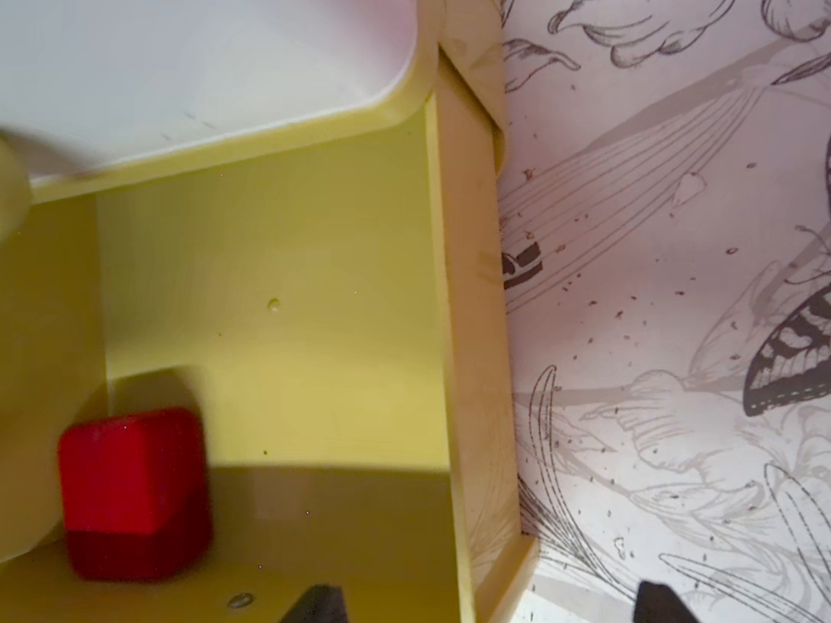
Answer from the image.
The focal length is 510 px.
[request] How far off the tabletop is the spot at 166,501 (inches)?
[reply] 1.0
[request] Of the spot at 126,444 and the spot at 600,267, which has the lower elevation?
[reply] spot at 600,267
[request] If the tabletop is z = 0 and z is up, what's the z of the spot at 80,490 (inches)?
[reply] 1.3
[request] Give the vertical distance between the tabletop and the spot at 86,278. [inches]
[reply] 0.6
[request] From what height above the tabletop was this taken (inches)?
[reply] 6.9
